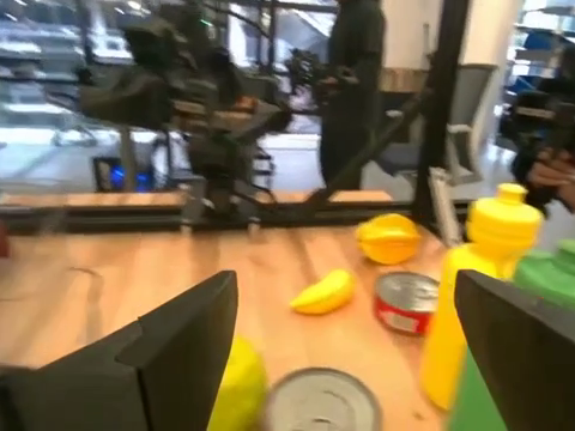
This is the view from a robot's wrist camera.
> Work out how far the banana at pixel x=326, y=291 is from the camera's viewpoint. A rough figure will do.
44 cm.
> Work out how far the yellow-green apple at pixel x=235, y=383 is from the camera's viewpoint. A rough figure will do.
27 cm.
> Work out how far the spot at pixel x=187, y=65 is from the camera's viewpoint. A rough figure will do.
49 cm.
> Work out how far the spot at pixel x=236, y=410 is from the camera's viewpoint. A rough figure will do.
28 cm.
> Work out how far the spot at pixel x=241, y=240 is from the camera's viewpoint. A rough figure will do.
62 cm.
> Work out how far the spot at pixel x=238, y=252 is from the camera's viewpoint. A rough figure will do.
58 cm.
